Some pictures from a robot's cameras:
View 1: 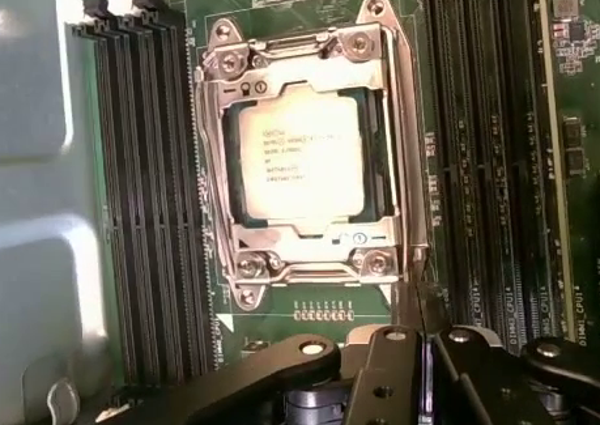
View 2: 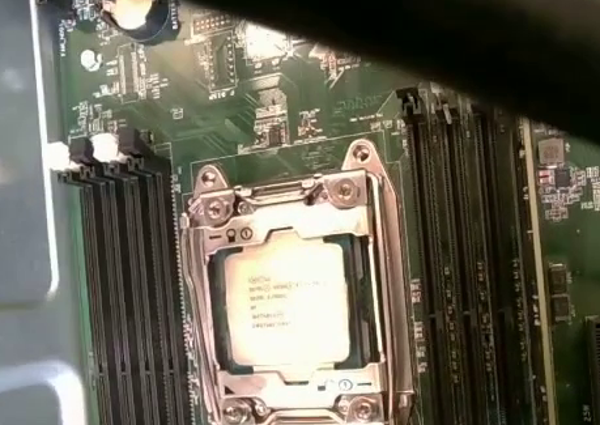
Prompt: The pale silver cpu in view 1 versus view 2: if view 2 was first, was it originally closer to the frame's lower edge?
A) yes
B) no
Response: A

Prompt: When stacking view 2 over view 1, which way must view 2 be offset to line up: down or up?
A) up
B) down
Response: A

